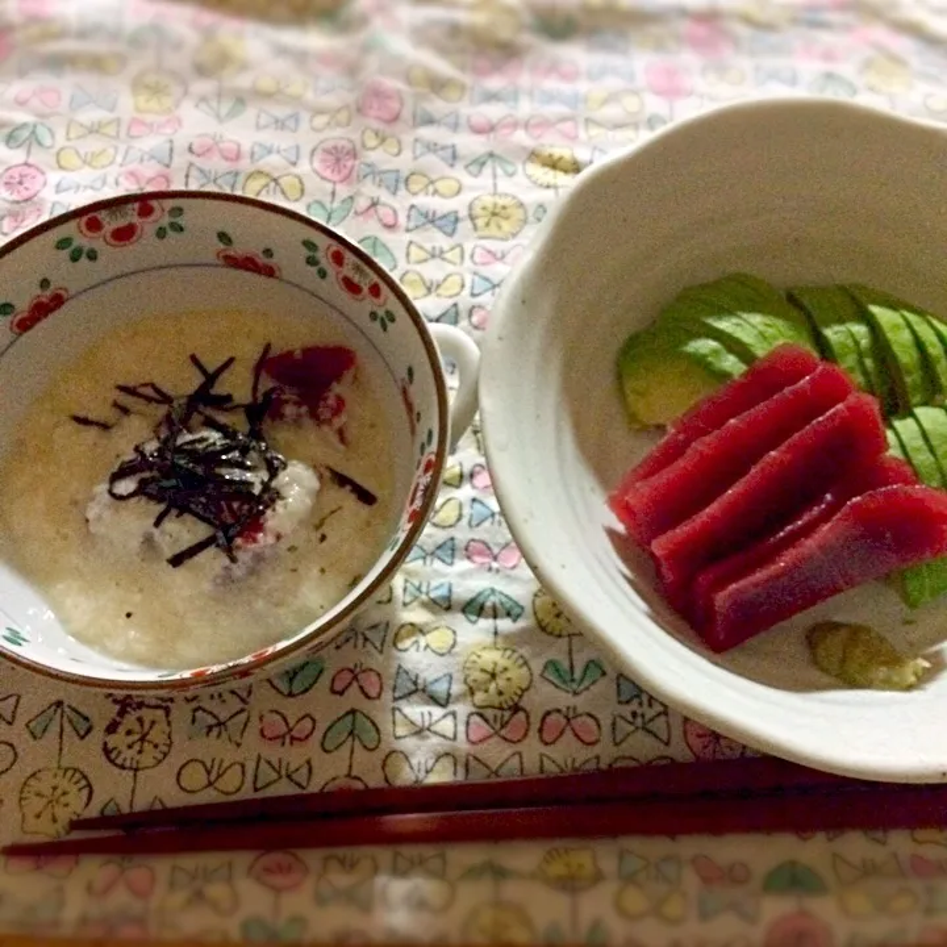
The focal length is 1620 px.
1. Estimate depth: the avocado slice located at (754, 308). Answer in a sentence.
The avocado slice located at (754, 308) has a depth from the camera of 16.7 inches.
2. Estimate the real-world distance between the shredded nori topping located at (208, 459) and the red chopstick located at (492, 796). Answer in a sentence.
The actual distance between the shredded nori topping located at (208, 459) and the red chopstick located at (492, 796) is close to 4.1 inches.
3. Is the red chopstick located at (492, 796) less than 25 inches out from the lens?
yes
4. Find the real distance, not the image one, between the avocado slice located at (754, 308) and the surface at (737, 450). Answer in a sentence.
The 3D distance between the avocado slice located at (754, 308) and the surface at (737, 450) comes to 1.9 inches.
5. Relative to the camera, is the cup handle nearer than the surface at (428, 225)?
yes
